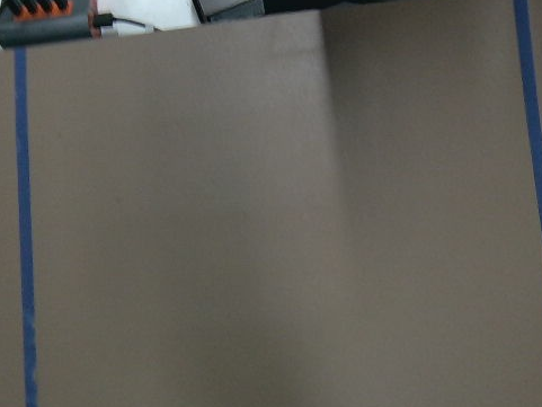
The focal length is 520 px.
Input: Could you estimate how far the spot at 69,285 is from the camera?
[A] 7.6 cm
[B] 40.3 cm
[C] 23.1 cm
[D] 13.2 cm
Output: B
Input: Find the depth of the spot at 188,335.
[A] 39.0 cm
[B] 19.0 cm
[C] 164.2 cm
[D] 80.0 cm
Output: A
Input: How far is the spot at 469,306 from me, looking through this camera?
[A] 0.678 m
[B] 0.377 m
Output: B
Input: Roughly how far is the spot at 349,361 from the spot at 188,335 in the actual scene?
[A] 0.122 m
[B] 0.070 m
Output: A
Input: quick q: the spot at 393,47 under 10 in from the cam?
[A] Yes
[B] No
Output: B
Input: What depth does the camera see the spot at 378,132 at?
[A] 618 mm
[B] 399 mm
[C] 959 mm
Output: B
